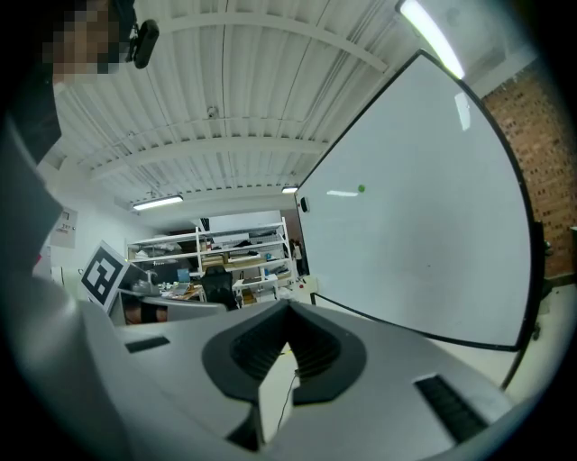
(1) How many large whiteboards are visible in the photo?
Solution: There is one large whiteboard.
(2) Find the depth of the magnet located at (361, 189).
Solution: I'd estimate 1.8 feet.
(3) Depth estimate for point (175, 248), please.
Solution: About 12.0 feet.
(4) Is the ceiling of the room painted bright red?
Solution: No, it is white.
(5) Am I right that point (345, 145) is closer to the camera than point (220, 122), or not?
Solution: Yes
(6) Depth to point (397, 278), please.
Solution: Its depth is about 1.4 feet.
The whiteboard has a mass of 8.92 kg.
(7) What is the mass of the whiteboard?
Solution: The whiteboard has a mass of 8.92 kg.
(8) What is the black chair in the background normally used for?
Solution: Sitting on.
